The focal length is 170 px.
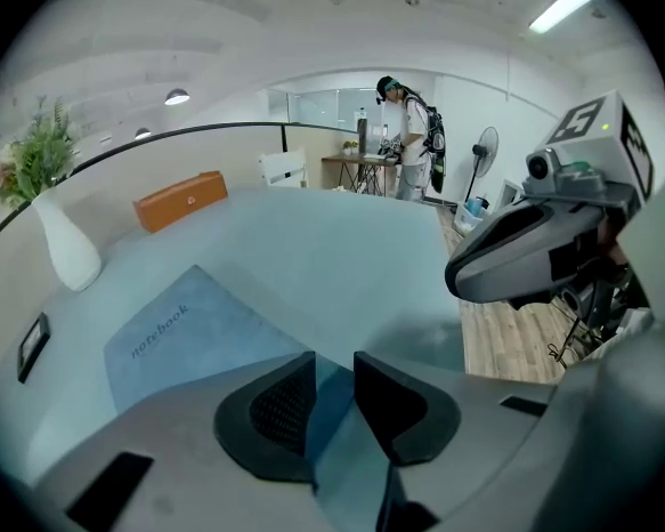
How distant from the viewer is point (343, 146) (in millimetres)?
1667

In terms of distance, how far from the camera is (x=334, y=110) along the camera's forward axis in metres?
3.206

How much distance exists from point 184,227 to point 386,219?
0.418 meters

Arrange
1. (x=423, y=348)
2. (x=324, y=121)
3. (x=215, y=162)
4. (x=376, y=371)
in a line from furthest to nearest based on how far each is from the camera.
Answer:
1. (x=324, y=121)
2. (x=215, y=162)
3. (x=423, y=348)
4. (x=376, y=371)

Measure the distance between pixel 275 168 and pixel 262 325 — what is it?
77.2 cm

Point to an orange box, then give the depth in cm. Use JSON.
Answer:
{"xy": [179, 201], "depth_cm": 33.2}

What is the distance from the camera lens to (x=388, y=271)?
0.638ft

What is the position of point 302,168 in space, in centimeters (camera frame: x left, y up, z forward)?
(16.4, 54.6, 88.4)

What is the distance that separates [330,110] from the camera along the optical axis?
3238 millimetres

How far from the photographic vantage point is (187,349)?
0.104m

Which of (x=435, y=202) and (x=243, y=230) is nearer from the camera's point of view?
(x=243, y=230)

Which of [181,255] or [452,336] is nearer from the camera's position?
[452,336]

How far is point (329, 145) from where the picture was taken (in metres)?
1.402

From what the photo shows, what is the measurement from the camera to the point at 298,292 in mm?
168

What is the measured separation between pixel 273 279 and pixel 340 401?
0.135 meters

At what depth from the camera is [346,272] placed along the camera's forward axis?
0.631 feet

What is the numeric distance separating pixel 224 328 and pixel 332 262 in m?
0.134

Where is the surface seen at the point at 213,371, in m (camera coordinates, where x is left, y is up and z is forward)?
(0.093, -0.083, 0.107)
